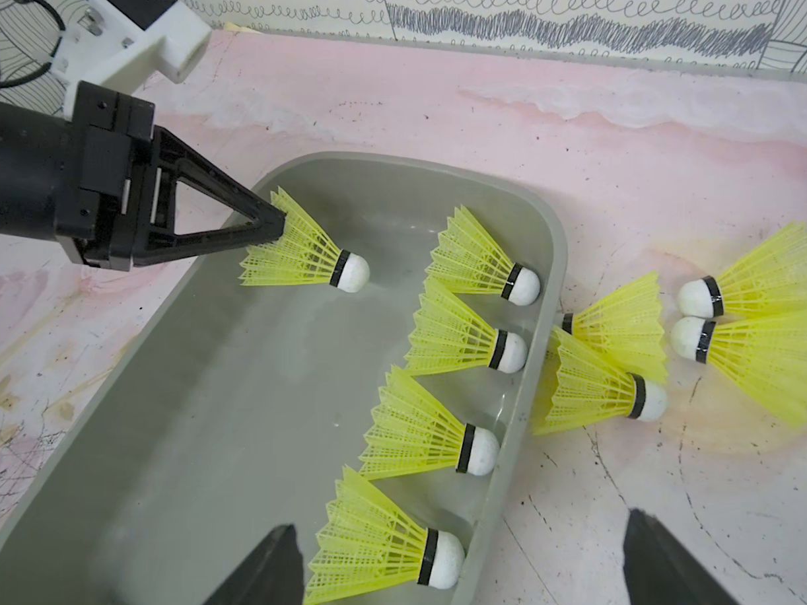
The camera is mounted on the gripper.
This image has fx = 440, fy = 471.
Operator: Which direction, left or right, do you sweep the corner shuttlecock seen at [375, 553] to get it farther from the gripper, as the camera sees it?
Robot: left
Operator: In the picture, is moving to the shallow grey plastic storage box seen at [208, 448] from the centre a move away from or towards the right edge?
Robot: away from
